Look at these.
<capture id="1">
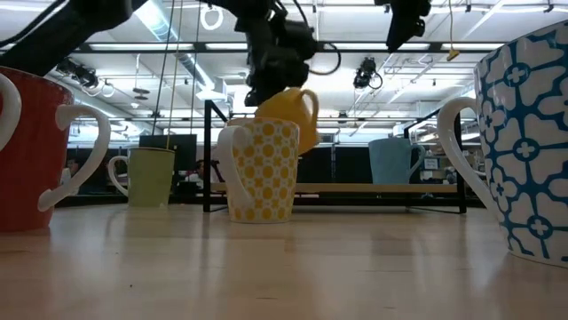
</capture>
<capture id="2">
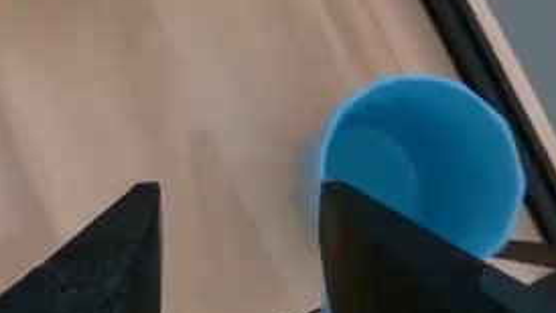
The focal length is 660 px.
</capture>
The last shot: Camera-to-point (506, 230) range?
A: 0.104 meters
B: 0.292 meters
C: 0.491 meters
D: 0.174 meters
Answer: B
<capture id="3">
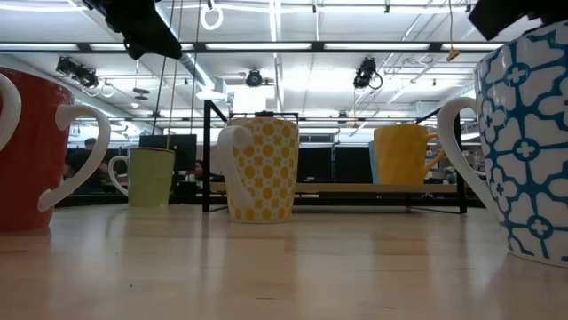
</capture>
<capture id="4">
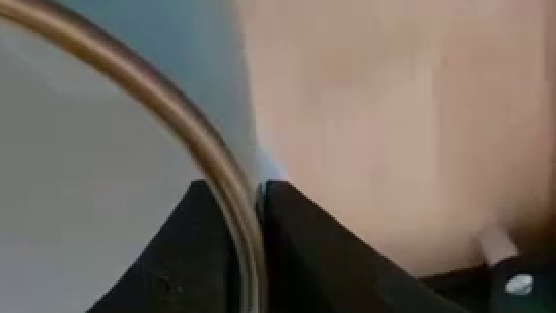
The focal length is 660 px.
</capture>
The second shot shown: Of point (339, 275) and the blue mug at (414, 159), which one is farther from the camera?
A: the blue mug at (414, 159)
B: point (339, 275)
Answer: A
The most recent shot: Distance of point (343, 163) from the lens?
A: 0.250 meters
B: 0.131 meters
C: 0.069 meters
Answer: A
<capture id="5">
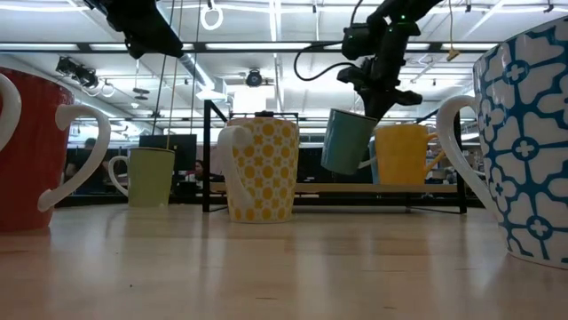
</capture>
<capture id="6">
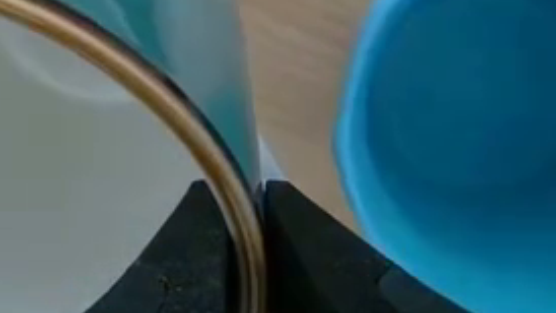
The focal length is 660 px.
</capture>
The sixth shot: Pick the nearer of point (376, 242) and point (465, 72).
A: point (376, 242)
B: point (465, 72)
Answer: A
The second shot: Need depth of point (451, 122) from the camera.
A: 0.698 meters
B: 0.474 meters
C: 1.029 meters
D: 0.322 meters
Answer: D
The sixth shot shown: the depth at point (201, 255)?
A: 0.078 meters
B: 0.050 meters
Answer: A
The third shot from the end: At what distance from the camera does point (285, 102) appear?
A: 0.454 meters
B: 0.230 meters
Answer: B
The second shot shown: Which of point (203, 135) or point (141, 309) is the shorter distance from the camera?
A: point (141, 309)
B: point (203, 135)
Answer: A
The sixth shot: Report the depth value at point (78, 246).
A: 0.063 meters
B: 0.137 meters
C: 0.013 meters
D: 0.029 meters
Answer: B
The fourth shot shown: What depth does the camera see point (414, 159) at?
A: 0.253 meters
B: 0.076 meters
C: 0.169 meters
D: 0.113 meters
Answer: A
